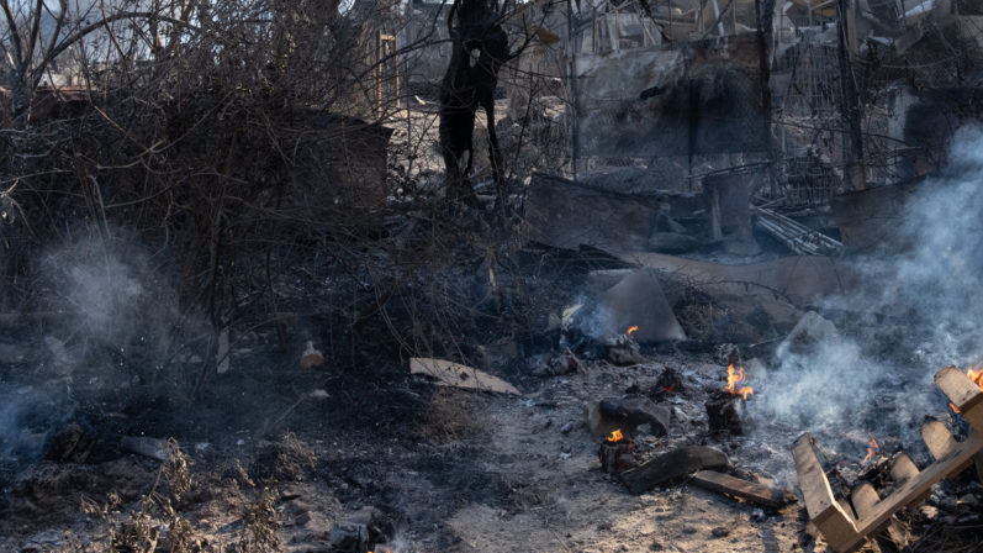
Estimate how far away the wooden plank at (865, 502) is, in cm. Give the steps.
Edge pixels: (855, 486), (870, 517)
Physical span ≈ 15.6 cm
Span in the image = √((870 − 855)² + (517 − 486)²) = 34 px
Focal length ≈ 880 px
Depth = focal length × physical span / span in the image = 880 × 15.6 / 34 = 403.8 cm
